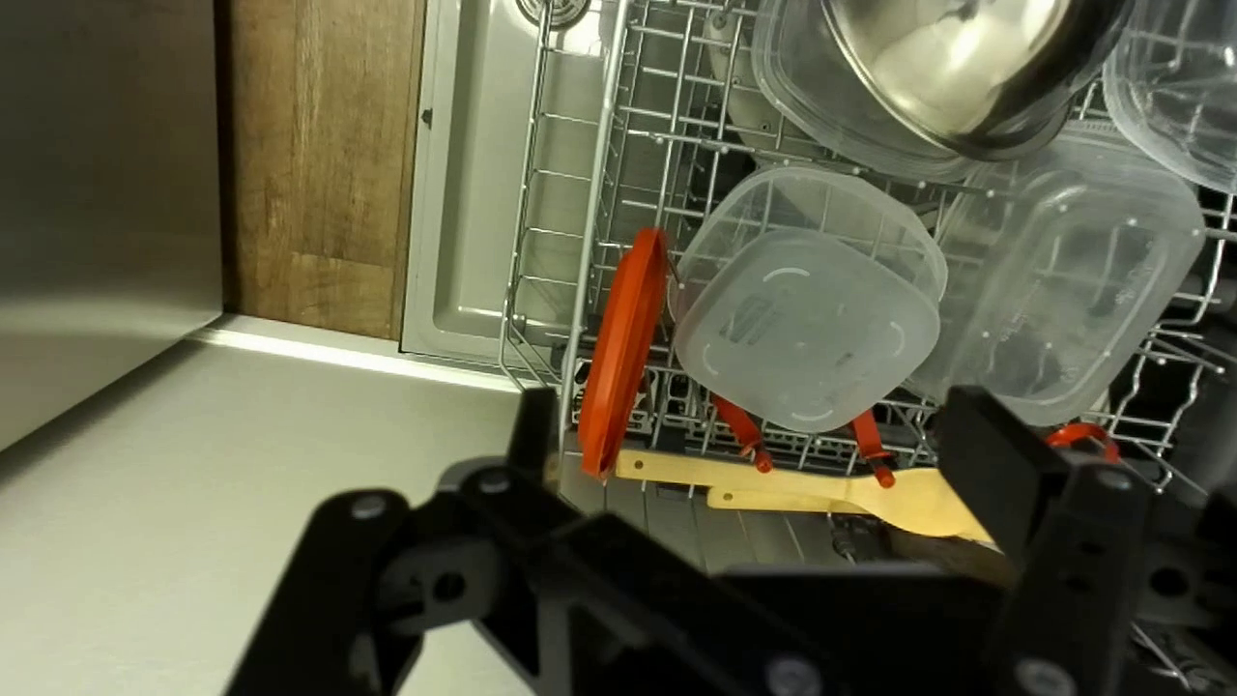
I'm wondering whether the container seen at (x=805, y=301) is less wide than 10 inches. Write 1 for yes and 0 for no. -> 1
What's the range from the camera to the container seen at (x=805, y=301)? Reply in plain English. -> The container seen at (x=805, y=301) lies at roughly 16.8 inches from the camera.
